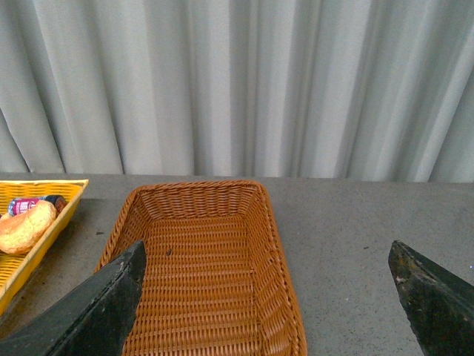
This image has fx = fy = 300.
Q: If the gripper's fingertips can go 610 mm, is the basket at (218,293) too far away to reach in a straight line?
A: no
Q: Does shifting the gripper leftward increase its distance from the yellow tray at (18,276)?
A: no
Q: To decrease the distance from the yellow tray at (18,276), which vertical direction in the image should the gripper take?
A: down
